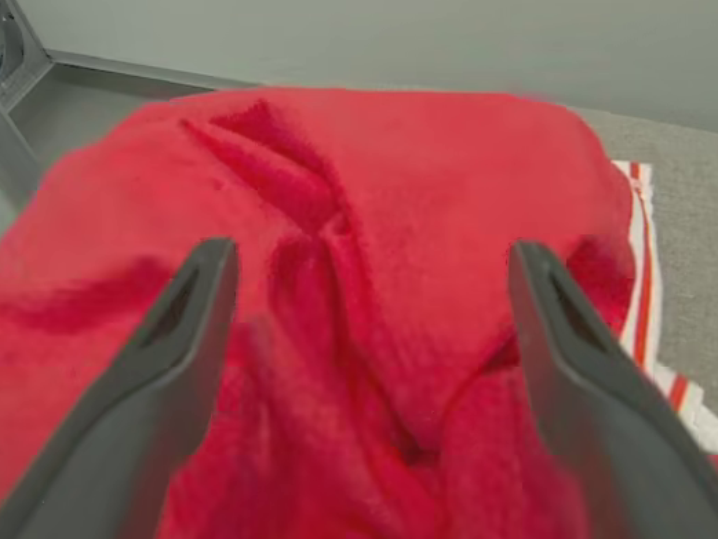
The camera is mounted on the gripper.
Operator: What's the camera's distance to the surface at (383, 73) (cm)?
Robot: The depth is 67.7 cm.
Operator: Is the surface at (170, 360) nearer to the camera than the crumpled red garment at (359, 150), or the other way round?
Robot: The closer one is the surface at (170, 360).
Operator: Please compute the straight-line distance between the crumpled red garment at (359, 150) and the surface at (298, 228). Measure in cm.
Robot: Straight line: 2.4 cm.
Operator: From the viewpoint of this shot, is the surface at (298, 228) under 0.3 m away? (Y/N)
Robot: Y
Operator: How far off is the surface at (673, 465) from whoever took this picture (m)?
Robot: Close to 0.070 m.
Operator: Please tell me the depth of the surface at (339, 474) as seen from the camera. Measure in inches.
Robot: The surface at (339, 474) sits about 4.9 in away.
